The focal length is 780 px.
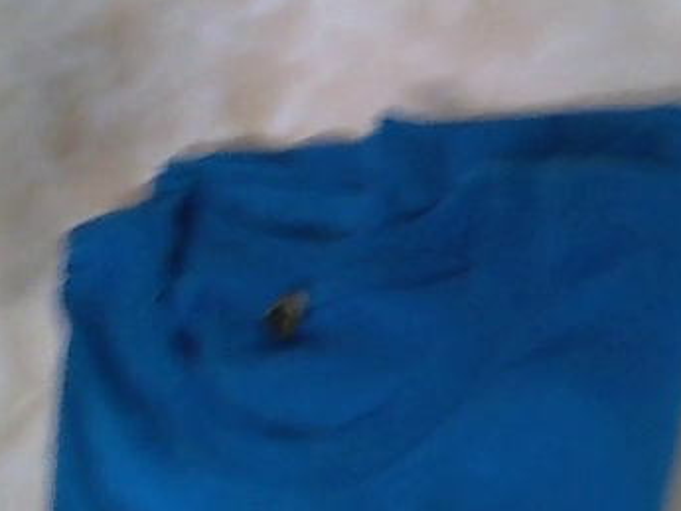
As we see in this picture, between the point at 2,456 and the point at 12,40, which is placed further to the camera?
the point at 12,40

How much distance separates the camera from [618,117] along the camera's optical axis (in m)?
0.221

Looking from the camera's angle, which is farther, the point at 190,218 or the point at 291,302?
the point at 190,218

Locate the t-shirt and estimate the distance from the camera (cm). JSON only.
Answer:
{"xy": [397, 364], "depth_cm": 22.9}

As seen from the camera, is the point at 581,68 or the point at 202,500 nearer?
the point at 581,68

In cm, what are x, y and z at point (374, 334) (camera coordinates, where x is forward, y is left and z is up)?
(23.9, -1.1, -2.4)

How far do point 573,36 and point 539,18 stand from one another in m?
0.015

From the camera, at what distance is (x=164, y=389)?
0.291m

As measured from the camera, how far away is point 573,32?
23.8 centimetres

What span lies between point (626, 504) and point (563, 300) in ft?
0.180

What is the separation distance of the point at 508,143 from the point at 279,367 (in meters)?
0.102

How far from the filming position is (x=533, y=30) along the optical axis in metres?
0.248

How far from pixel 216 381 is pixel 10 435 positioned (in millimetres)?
172

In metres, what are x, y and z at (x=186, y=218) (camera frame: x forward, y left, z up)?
(0.314, 0.059, 0.015)

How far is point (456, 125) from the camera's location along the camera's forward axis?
0.828 ft

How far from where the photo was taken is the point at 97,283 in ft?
1.075

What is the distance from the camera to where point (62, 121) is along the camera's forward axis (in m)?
0.419

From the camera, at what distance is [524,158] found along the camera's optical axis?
227 millimetres
